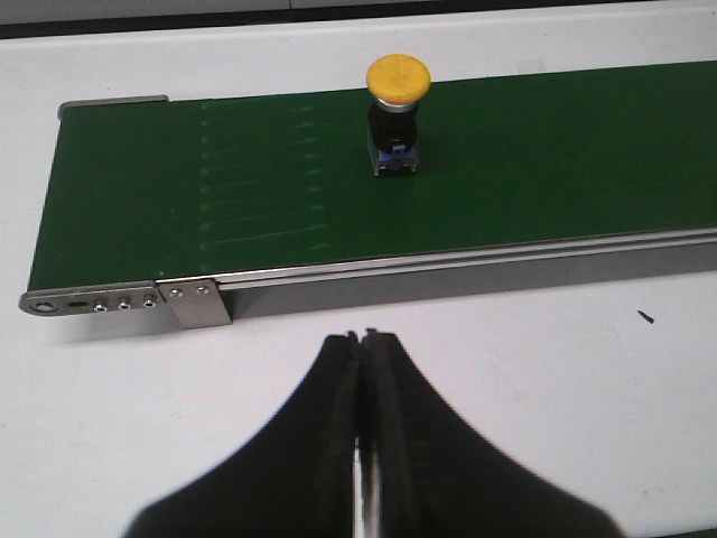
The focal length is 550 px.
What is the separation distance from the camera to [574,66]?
1.766ft

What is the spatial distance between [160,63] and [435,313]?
355mm

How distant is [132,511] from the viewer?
13.19 inches

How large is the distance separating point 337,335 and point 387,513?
0.189 ft

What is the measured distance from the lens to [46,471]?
345 mm

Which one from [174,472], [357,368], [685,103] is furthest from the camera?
[685,103]

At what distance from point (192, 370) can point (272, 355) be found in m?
0.055

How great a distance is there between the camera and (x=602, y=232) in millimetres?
359

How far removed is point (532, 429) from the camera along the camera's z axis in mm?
364

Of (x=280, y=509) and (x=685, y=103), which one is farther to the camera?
(x=685, y=103)

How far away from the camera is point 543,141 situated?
39.8 cm

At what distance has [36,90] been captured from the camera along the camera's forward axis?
1.665 ft

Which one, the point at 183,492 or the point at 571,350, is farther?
the point at 571,350

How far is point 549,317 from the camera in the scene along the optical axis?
0.405m

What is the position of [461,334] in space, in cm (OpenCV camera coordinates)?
(7.3, 6.5, 39.7)

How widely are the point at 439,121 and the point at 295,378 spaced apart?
8.35 inches

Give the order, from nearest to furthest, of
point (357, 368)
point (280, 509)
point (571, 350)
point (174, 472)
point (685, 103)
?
point (280, 509) → point (357, 368) → point (174, 472) → point (571, 350) → point (685, 103)

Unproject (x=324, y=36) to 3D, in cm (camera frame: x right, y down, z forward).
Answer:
(-3.5, -20.9, 55.4)

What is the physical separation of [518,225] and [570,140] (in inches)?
3.45

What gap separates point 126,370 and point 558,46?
1.605ft

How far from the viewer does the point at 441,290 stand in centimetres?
41.6

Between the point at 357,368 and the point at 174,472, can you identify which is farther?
the point at 174,472

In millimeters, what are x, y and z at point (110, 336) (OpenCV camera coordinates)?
(-176, 65, 391)
